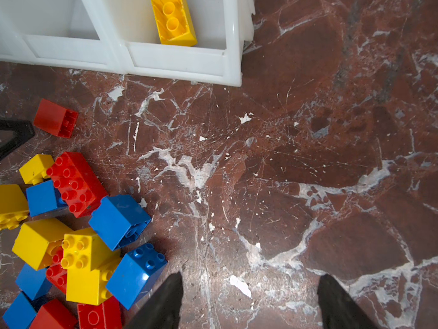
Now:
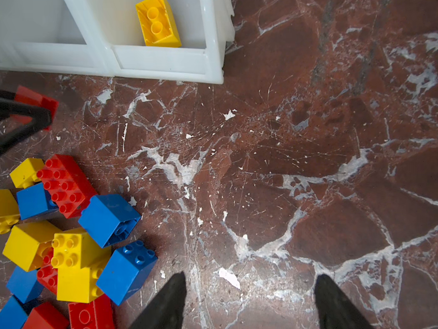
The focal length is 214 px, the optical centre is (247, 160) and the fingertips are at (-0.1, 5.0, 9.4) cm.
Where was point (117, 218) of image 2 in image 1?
[127, 221]
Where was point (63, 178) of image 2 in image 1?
[73, 177]
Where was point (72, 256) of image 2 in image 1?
[82, 258]
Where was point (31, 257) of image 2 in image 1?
[41, 256]
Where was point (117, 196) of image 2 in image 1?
[127, 197]
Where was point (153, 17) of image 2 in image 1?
[169, 13]
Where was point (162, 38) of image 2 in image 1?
[178, 35]
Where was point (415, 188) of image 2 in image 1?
out of view
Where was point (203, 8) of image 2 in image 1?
[226, 7]
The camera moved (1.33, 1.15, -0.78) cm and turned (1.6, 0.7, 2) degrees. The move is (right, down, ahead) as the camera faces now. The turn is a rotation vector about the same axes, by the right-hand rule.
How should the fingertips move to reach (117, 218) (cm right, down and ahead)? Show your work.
In image 1: (127, 221)
Lens distortion: small
Corrected for the turn = (127, 221) rotated by (-1.6, -0.7, -2) degrees = (125, 232)
Parallax in y = 232 - 218 = 14 px
Pixels from centre = 232 - 160 = 72 px
Depth = (focal length * move down - pixels from centre * move ahead) / parallax = (214 * 1.15 - 72 * (-0.78)) / 14 = (246.1 - (-56.16)) / 14 = 302.26 / 14 = 21.6 cm
Right of the camera ~ -13.2 cm
Down from the camera ~ 5.4 cm
From the fingertips = (right, down, depth) - fingertips = (-13.2, 5.4, 21.6) - (-0.1, 5.0, 9.4) = (-13.1, 0.4, 12.2) cm
Between the fingers? no
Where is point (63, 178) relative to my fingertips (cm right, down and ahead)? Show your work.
In image 1: (73, 177)
Lens distortion: small
Corrected for the turn = (73, 177) rotated by (-1.6, -0.7, -2) degrees = (69, 189)
Parallax in y = 189 - 178 = 11 px
Pixels from centre = 189 - 160 = 29 px
Depth = (focal length * move down - pixels from centre * move ahead) / parallax = (214 * 1.15 - 29 * (-0.78)) / 11 = (246.1 - (-22.62)) / 11 = 268.72 / 11 = 24.4 cm
Right of the camera ~ -21.0 cm
Down from the camera ~ 1.9 cm
From the fingertips = (right, down, depth) - fingertips = (-21.0, 1.9, 24.4) - (-0.1, 5.0, 9.4) = (-20.9, -3.1, 15.0) cm
Between the fingers? no
